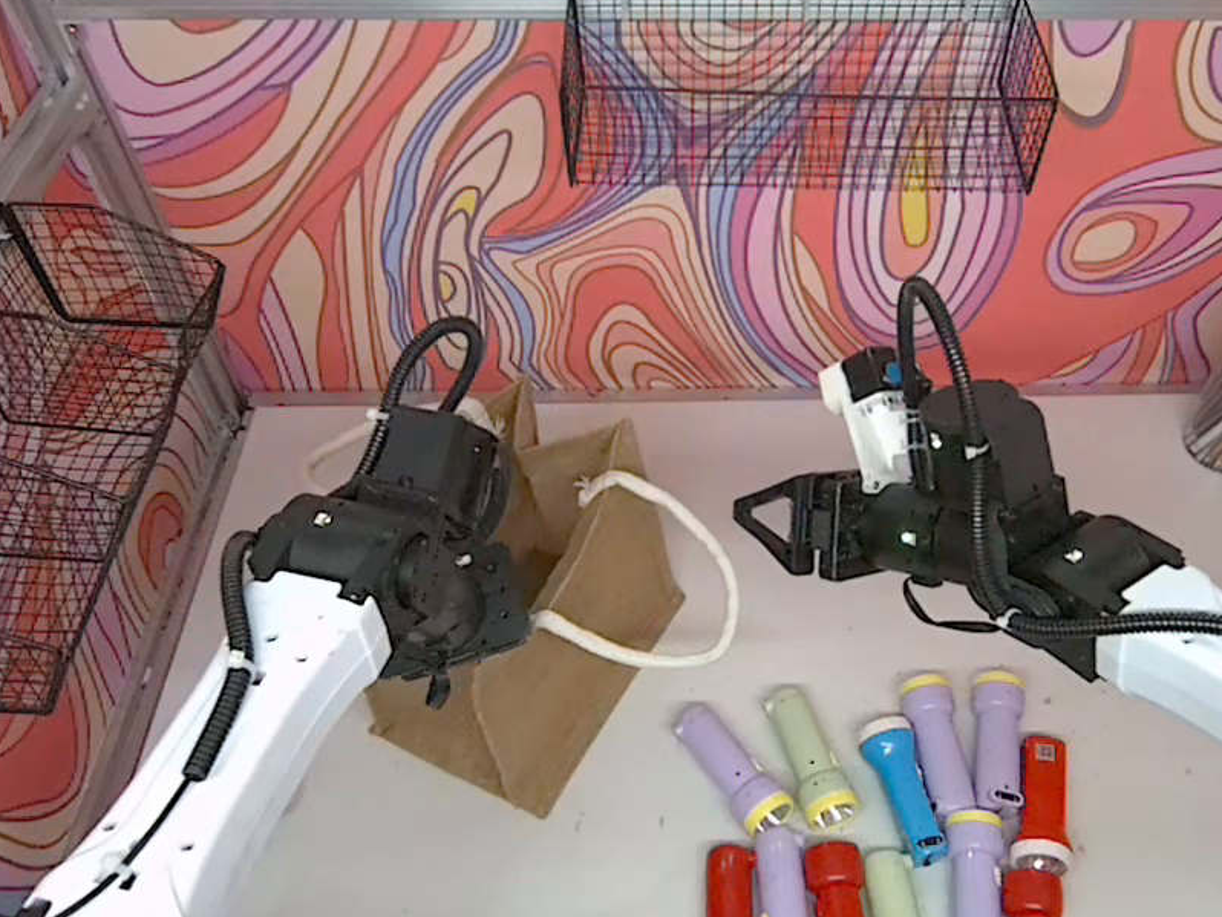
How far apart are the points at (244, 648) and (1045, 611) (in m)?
0.398
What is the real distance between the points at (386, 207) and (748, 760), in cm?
62.7
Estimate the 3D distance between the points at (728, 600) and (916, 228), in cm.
48.4
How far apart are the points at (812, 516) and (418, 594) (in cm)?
25.6
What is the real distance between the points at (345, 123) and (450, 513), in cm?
54.6
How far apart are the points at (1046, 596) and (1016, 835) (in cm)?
35.8
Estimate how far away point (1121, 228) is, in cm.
111.0
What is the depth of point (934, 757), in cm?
92.7
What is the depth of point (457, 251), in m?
1.124
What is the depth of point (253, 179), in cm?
104.9
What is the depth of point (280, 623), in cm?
51.5
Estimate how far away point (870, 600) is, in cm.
73.3
